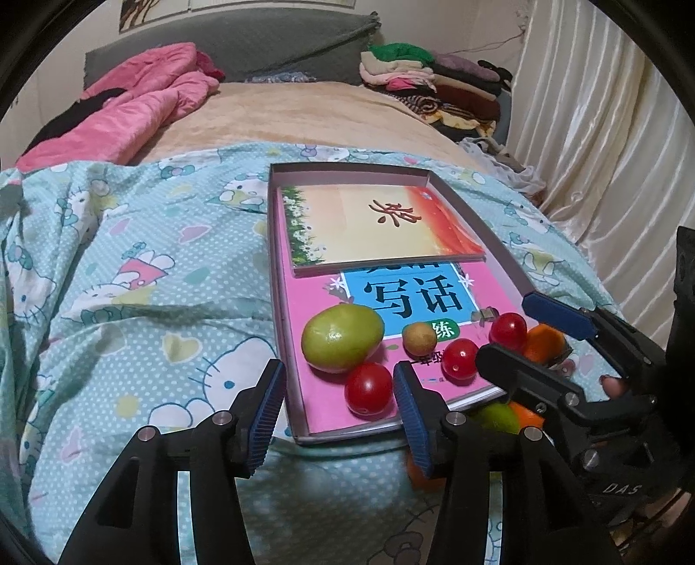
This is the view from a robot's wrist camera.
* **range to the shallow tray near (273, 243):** 207 mm.
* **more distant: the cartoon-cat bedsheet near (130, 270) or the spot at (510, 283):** The spot at (510, 283).
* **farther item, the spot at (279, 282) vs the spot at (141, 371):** The spot at (279, 282).
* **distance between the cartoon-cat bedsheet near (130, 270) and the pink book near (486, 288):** 337 mm.
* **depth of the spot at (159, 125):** 474 mm.
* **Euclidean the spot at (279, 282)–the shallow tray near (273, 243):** 33 mm.
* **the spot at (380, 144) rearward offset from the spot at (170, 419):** 364 mm.
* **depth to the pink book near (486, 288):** 239 mm.
